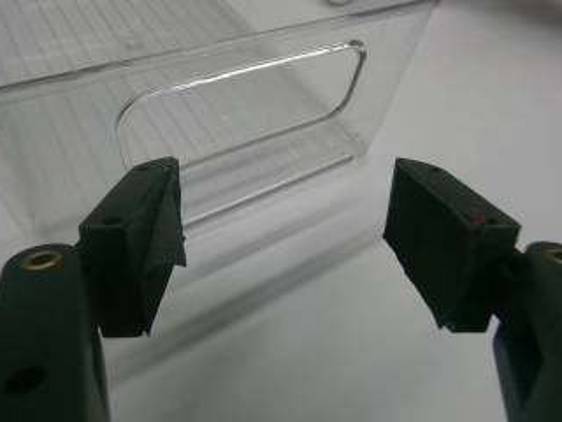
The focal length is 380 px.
larger camera distance the spot at pixel (x=288, y=373) or the spot at pixel (x=517, y=115) = spot at pixel (x=517, y=115)
the spot at pixel (x=394, y=46) range from camera (inches) = 6
depth reading for the spot at pixel (x=44, y=108) (inches) = 3
sensor-to-spot at pixel (x=79, y=139) distance (inches) = 4
distance camera to the spot at pixel (x=374, y=349) (inches) = 5
the spot at pixel (x=290, y=43) range from camera (inches) = 4
measured distance the spot at pixel (x=44, y=108) to the spot at pixel (x=394, y=46) (inches) = 5
the spot at pixel (x=290, y=43) distance from the spot at pixel (x=374, y=349) (inches) = 4
